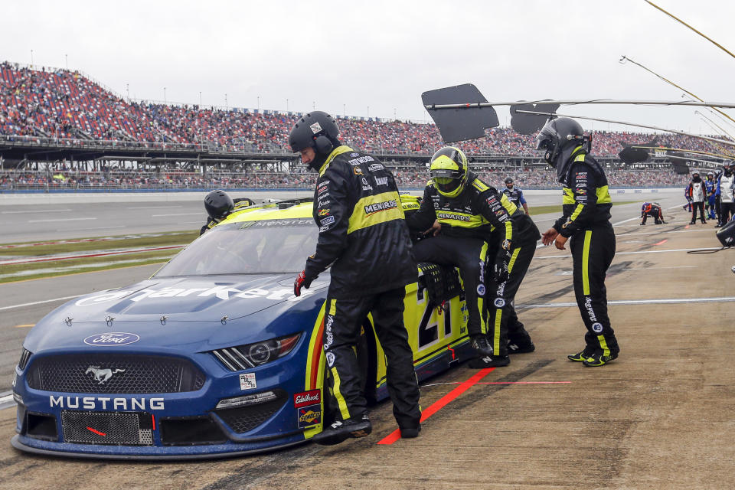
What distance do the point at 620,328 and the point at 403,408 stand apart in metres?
3.93

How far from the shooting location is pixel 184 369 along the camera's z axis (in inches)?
147

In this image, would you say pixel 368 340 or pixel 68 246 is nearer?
pixel 368 340

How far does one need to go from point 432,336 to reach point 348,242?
152cm

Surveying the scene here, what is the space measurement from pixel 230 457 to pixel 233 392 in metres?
0.35

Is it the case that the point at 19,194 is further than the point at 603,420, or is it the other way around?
the point at 19,194

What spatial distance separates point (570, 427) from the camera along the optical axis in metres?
4.07

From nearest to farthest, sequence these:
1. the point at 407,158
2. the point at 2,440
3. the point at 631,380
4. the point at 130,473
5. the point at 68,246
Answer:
the point at 130,473
the point at 2,440
the point at 631,380
the point at 68,246
the point at 407,158

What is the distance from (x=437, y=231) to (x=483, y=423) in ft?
6.86

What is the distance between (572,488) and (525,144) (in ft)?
236

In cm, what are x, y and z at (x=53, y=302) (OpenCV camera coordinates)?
(-458, 83, 1052)

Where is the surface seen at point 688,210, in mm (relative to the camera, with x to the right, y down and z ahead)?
(16151, -1752, 36344)

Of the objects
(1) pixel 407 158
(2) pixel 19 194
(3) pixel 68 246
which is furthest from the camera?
(1) pixel 407 158

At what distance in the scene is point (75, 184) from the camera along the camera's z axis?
140 feet

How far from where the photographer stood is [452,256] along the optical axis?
18.9 feet

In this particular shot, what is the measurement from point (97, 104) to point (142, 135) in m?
4.12

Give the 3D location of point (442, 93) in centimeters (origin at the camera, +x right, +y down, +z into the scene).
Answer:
(74, -150, 712)

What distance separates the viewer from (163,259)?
55.2 feet

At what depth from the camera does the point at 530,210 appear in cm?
4400

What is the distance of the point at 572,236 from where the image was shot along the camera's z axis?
588cm

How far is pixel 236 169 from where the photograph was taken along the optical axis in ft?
194

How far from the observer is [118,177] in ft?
152

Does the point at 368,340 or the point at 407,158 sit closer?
the point at 368,340
